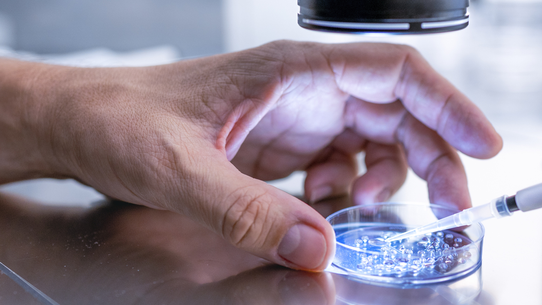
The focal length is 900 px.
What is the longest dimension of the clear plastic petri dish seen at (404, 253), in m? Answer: about 0.06 m
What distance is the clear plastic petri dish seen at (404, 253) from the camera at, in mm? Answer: about 383 mm
